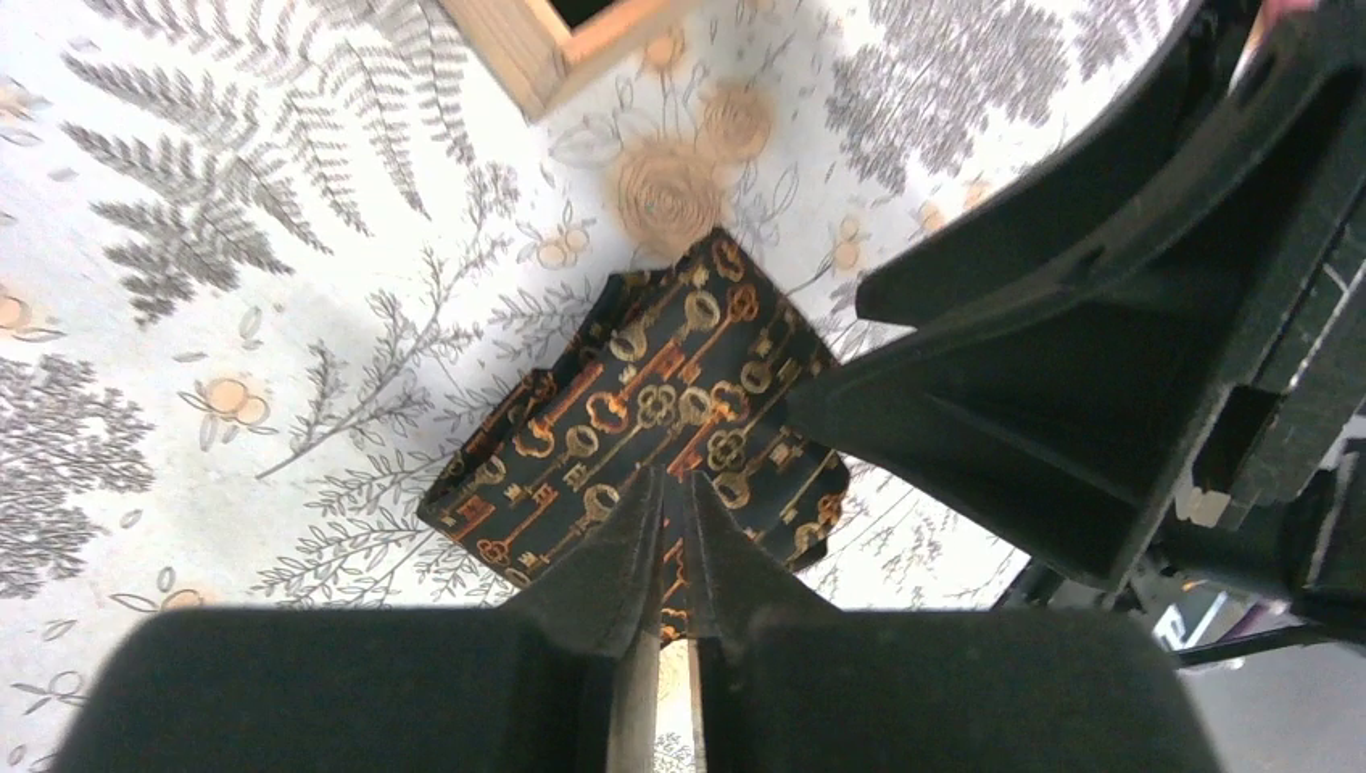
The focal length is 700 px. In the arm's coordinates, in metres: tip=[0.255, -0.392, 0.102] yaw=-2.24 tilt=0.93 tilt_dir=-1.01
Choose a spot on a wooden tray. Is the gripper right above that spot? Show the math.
Wooden tray: at (548, 55)
Spot straight below the gripper: (563, 444)
Error right in the image ≈ -0.016 m
Error up in the image ≈ 0.110 m
Image right, in the arm's axes = (cos(yaw), sin(yaw)) = (cos(-2.24), sin(-2.24)) = (-0.620, -0.784)
Image up, in the arm's axes = (-sin(yaw), cos(yaw)) = (0.784, -0.620)
Move = error right · image right + error up · image up = -0.016 · (-0.620, -0.784) + 0.110 · (0.784, -0.620) = (0.096, -0.056) m
Target = tip + move = (0.255, -0.392) + (0.096, -0.056) = (0.351, -0.448) m
Distance to move = √(0.096² + (-0.056)²) = 0.111 m
Lined up (within 0.02 m)? 0.111 ≥ 0.02, so no
